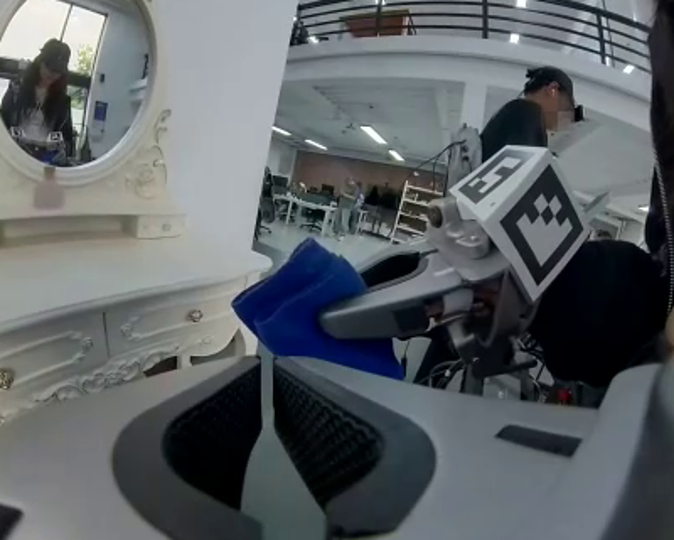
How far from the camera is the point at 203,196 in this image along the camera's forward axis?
86.7 centimetres

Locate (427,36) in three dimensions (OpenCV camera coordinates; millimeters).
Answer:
(1111, -2399, 2050)

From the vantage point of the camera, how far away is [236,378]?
0.087m

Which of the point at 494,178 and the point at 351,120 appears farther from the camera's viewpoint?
the point at 351,120

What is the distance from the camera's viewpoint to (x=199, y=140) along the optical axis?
75.3cm

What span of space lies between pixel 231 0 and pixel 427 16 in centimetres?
289.7

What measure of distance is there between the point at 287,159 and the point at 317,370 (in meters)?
5.305

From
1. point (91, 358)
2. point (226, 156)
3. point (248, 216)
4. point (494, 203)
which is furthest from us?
point (248, 216)

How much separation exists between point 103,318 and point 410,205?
5.558 meters

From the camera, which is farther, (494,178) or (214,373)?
(494,178)

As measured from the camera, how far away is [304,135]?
4738 mm

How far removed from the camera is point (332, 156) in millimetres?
5021

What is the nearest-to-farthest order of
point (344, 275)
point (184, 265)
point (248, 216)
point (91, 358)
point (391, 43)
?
point (344, 275) < point (91, 358) < point (184, 265) < point (248, 216) < point (391, 43)

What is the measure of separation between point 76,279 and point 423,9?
4.021 meters

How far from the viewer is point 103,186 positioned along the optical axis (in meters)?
0.510

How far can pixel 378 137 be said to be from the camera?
4.465 m

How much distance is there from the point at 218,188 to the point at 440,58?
8.961 feet

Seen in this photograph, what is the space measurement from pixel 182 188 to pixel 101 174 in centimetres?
30.1

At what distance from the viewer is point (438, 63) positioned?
2133 mm

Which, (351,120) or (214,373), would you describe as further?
(351,120)

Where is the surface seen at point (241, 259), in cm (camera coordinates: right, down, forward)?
(-27.8, -2.8, 71.1)

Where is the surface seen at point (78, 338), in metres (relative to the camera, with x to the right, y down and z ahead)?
(-0.437, 0.143, 0.303)

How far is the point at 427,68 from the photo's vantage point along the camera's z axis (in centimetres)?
219.7
